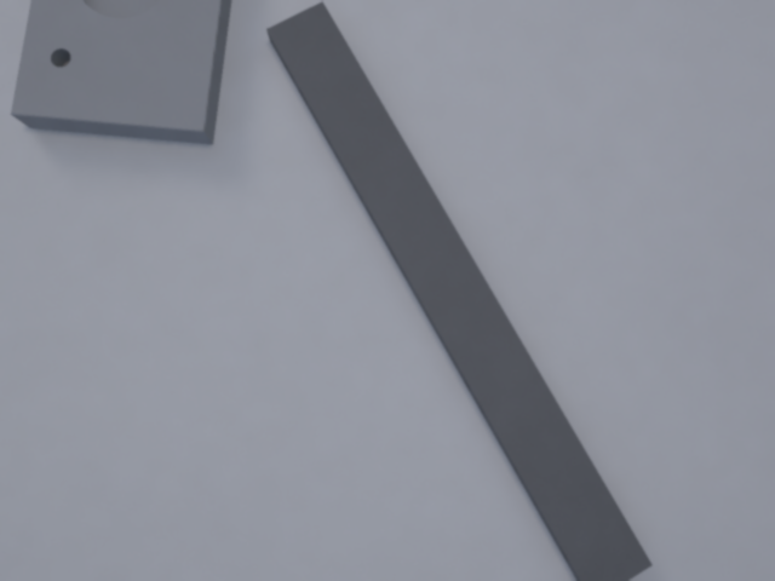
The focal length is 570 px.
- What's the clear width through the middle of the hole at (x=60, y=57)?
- Around 0.009 m
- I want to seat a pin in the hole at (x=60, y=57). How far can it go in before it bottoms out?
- Around 0.010 m
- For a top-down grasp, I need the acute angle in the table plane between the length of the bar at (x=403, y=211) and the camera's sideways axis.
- Around 61°
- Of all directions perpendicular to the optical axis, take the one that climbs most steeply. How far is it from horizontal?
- Around 8°
